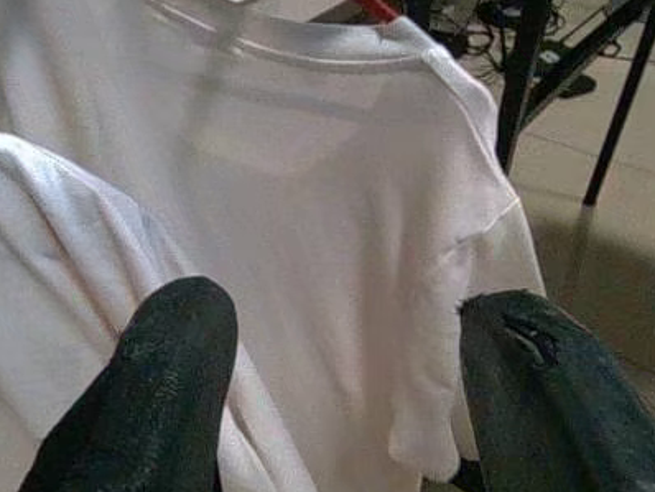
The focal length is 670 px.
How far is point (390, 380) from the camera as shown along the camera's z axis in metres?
0.450

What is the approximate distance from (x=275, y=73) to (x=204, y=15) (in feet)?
0.158

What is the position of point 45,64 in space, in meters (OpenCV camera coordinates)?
(-0.178, -0.114, 0.412)

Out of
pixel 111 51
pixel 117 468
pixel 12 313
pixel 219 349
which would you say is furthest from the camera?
pixel 111 51

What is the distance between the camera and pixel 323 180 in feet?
1.283

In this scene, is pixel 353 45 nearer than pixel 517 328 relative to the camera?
No

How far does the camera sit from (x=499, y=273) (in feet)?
1.224

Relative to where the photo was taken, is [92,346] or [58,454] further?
[92,346]

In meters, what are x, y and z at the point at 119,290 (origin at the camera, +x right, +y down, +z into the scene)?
(-0.087, 0.019, 0.274)

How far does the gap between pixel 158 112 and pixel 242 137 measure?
0.184 feet

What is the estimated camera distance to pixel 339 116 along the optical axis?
365 millimetres

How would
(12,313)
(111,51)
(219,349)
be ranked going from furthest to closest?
(111,51) → (12,313) → (219,349)

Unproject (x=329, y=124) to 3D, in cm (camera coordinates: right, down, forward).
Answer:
(0.1, -6.7, 37.0)

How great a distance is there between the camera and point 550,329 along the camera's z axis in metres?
0.078

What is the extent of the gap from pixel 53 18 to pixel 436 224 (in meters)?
0.258

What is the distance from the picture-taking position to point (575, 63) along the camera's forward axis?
0.841 m

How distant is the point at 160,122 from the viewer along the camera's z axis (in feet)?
1.332

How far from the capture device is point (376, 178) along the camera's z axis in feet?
1.239

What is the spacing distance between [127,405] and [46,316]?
239 millimetres

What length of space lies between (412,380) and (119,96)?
0.833 feet

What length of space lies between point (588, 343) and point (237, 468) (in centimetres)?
30.0

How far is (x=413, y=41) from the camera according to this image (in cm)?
33.1

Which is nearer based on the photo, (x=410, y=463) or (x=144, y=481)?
(x=144, y=481)
